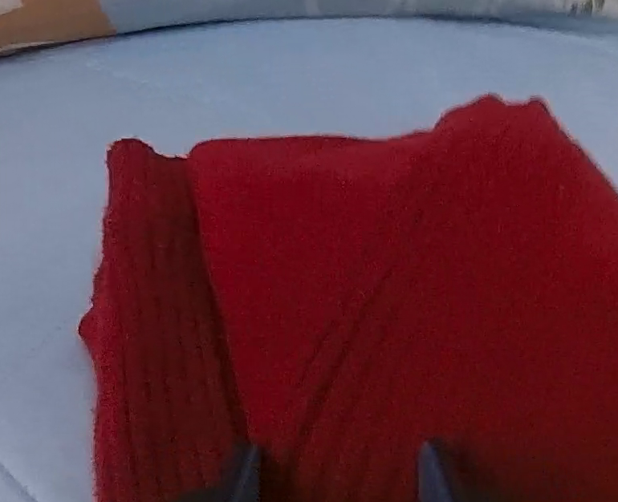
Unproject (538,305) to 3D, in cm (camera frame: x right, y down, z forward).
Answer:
(6.5, 1.4, 13.0)

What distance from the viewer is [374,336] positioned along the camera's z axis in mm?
131

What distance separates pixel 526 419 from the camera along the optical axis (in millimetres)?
111

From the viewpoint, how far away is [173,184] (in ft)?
0.61

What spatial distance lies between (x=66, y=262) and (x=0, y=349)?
0.188ft

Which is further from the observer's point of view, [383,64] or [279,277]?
[383,64]

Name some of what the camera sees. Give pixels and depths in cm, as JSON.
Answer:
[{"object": "red knitted garment", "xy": [416, 308], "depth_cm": 13.5}]

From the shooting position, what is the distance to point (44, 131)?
322 mm

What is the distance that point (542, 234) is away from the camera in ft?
0.48

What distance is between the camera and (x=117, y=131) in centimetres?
31.6

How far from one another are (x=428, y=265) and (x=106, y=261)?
10.7 cm

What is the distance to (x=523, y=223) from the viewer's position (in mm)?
150

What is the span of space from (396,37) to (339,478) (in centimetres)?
41.4

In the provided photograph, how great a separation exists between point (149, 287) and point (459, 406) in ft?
0.33

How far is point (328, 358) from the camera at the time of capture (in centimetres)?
12.8

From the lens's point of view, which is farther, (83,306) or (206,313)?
(83,306)

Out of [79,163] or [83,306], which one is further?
[79,163]

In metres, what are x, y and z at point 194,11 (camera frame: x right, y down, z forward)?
(-0.109, -0.229, 0.422)
